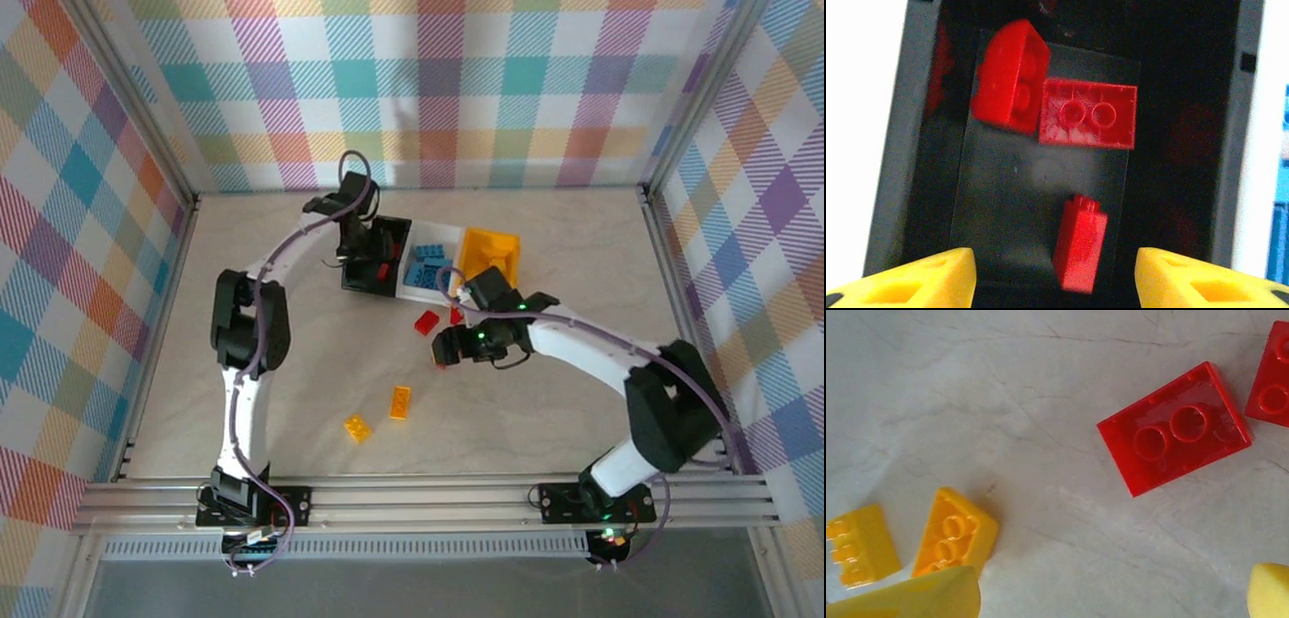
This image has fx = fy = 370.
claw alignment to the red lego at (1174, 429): Right: 2.2 cm, up: 1.9 cm.
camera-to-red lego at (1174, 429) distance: 13.2 cm.
